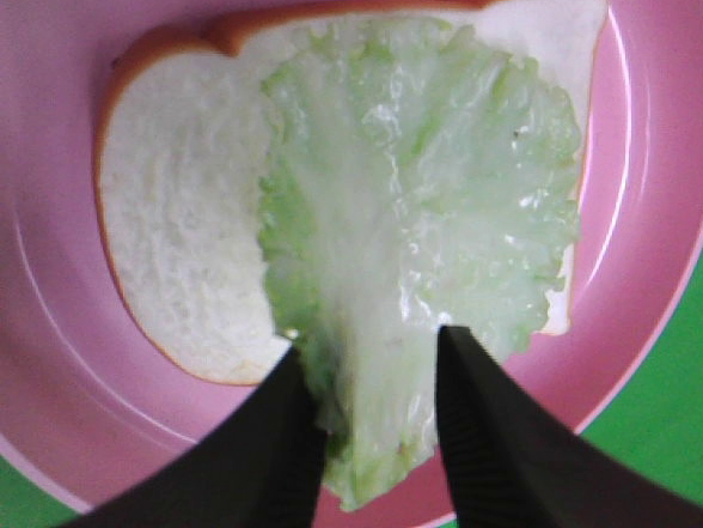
how far is the hand from the lettuce stem at (x=371, y=396) at the finger tips
Reply in plain English.

roughly 0.7 inches

Do you know how far the fingertips are from the leaf at (x=417, y=193)? Reply in plain English.

I estimate 1.5 inches.

Where do I need to move, side to side and up and down, to be pointing at the bread at (x=167, y=254)? Reply in plain English.

1.9 inches left and 0.6 inches up in the gripper's own frame.

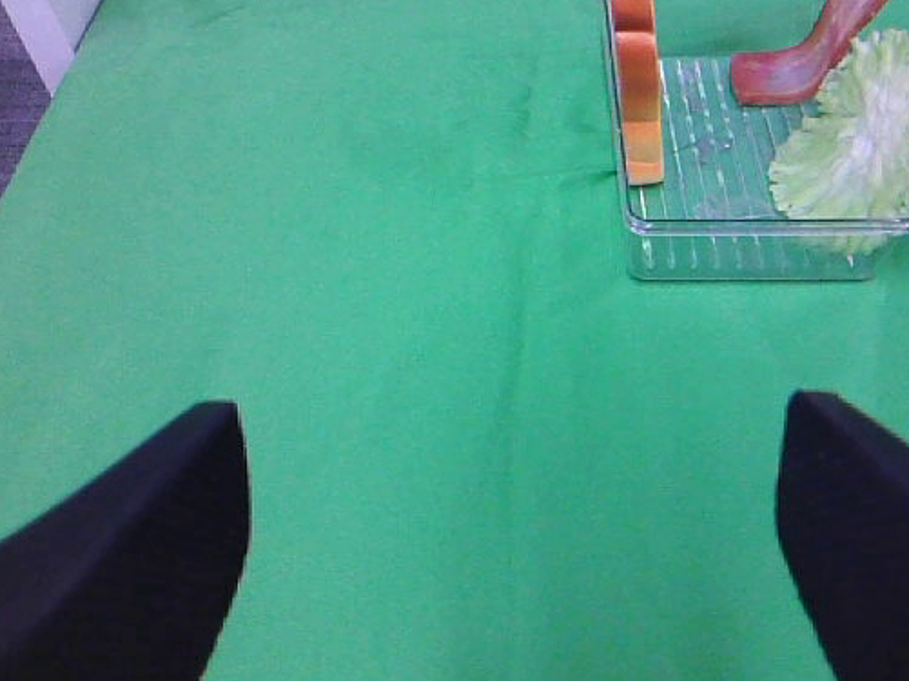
how far is the hand from the bread at (x=628, y=46) at the finger tips
Reply in plain English.

roughly 12.8 inches

